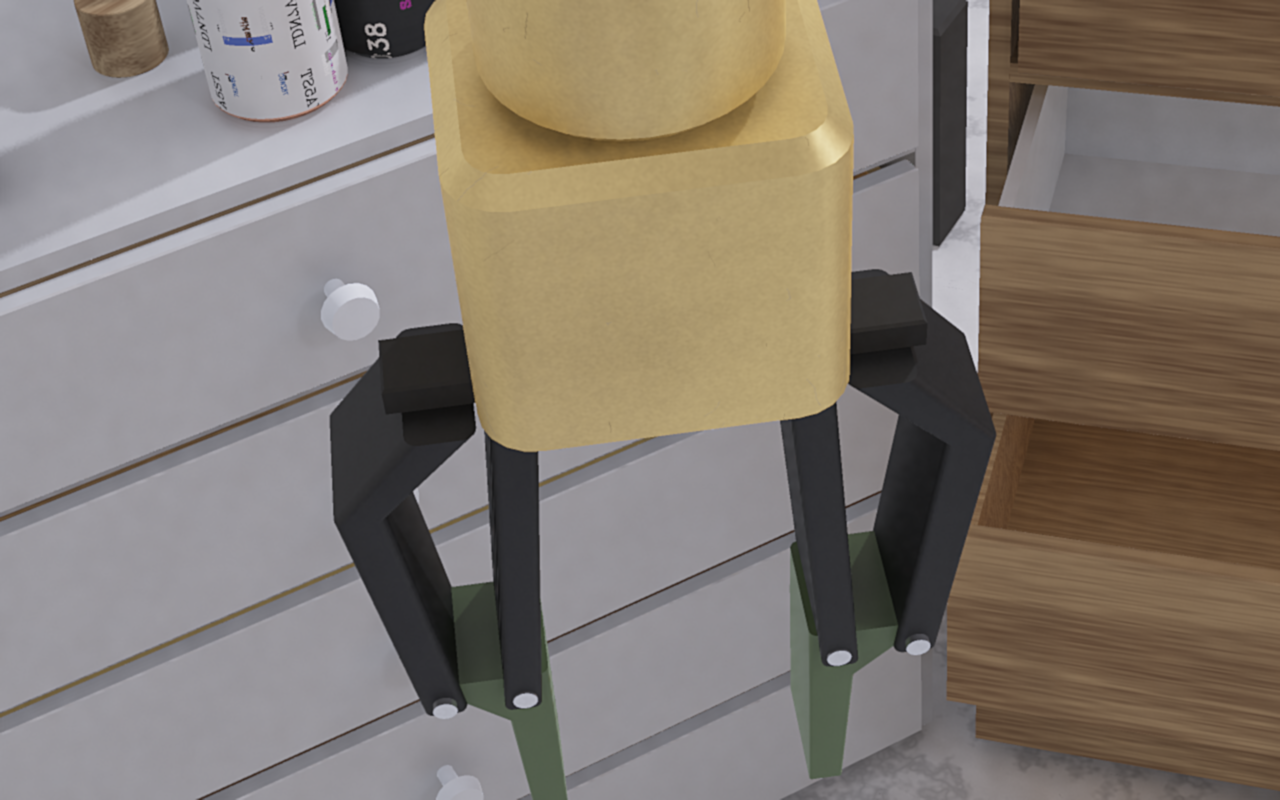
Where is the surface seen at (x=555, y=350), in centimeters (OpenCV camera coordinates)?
(-1.3, -0.7, 33.1)

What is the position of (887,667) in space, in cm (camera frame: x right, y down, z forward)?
(16.1, 17.4, 145.2)

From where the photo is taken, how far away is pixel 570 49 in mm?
298

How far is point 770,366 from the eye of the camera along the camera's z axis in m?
0.339

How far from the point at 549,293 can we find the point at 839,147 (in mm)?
47

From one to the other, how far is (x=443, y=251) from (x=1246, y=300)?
42.6cm

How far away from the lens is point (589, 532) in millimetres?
1241

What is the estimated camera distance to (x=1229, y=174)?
1.424 m

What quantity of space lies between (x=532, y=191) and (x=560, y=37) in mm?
23

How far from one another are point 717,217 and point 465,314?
42 mm

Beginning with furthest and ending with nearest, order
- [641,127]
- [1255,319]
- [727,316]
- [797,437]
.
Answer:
[1255,319] > [797,437] > [727,316] > [641,127]

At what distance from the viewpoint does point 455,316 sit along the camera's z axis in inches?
43.46

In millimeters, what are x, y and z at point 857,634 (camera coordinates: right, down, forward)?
(41, 44, 418)

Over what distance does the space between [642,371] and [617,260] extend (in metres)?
0.024

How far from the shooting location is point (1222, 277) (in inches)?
46.02

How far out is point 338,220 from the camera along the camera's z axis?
1.036 metres

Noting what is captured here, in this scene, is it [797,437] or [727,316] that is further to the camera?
[797,437]

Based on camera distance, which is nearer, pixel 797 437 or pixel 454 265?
pixel 454 265

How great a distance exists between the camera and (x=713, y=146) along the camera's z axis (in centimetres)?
31.1

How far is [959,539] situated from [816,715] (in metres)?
0.058

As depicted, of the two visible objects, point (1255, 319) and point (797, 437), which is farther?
point (1255, 319)

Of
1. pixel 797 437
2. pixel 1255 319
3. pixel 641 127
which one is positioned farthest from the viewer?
pixel 1255 319

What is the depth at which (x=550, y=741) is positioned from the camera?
0.431 metres
